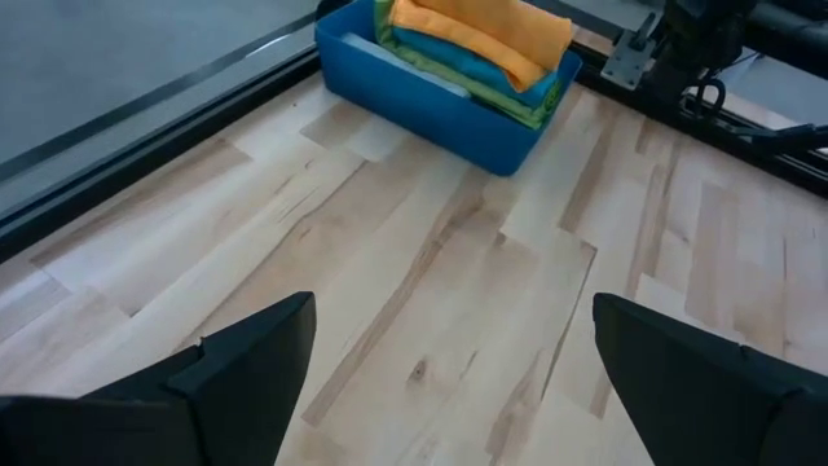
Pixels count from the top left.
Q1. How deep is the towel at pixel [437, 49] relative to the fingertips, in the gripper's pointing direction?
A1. 14.2in.

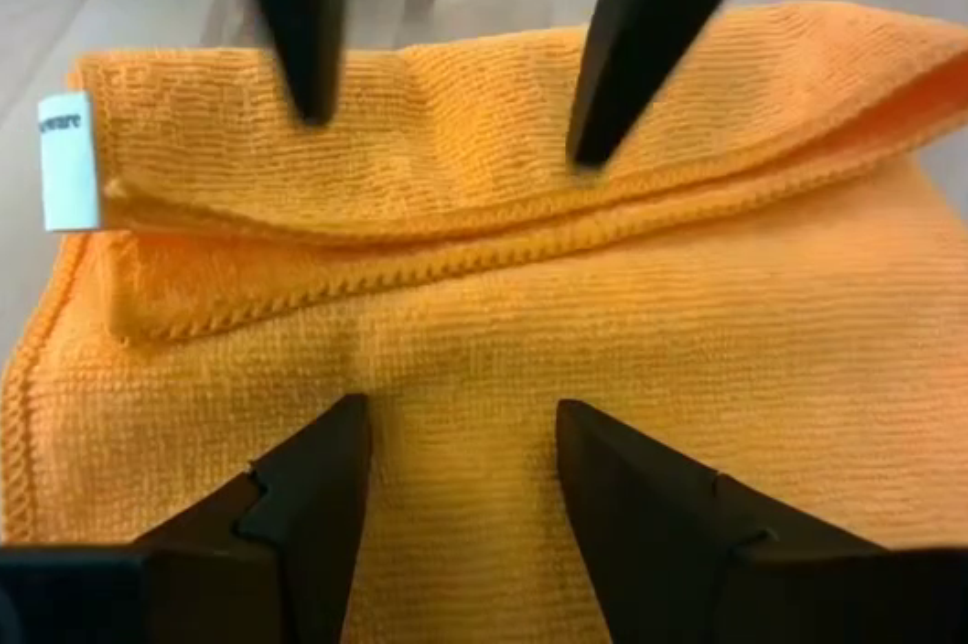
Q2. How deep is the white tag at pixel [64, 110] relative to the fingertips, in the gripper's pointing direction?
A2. 0.3in.

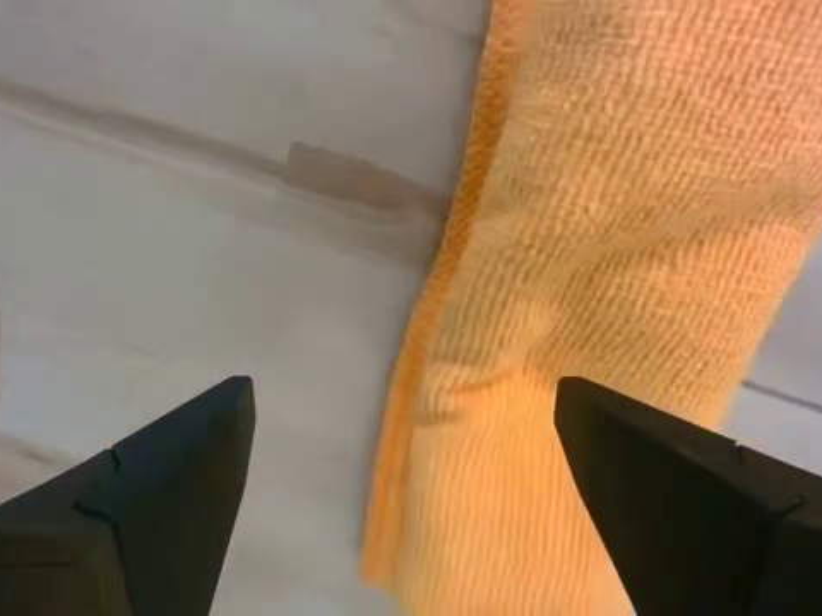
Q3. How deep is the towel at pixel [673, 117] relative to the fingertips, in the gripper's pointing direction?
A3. 0.9in.

